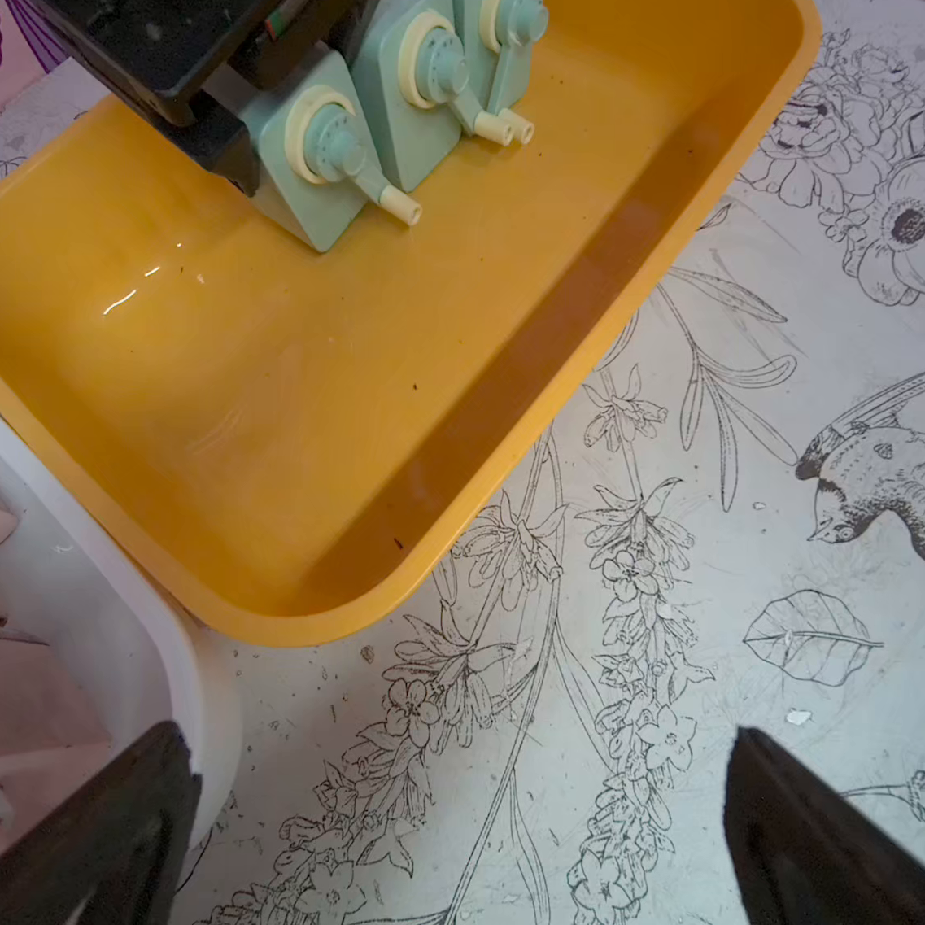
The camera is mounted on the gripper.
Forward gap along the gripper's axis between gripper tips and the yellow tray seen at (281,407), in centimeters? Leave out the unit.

17.5

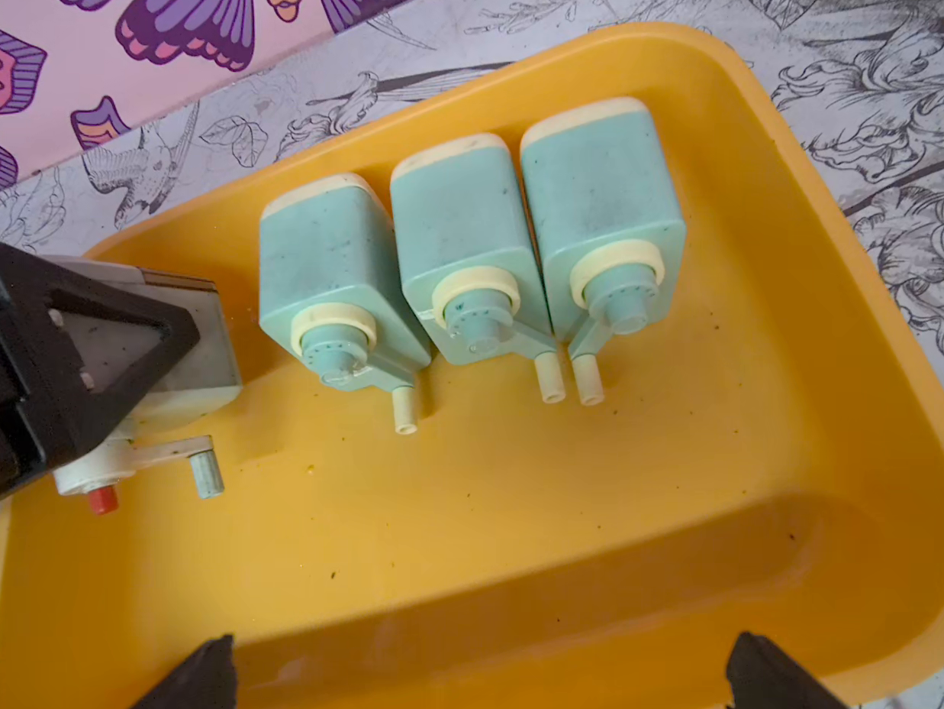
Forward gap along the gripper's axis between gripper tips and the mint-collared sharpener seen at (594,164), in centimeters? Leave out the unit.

14.5

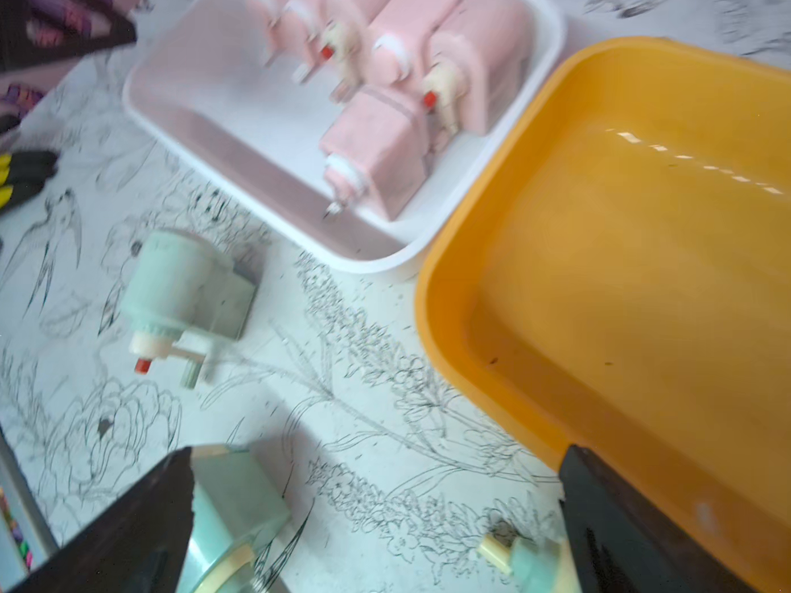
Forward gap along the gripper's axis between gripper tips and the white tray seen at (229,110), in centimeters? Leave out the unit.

39.2

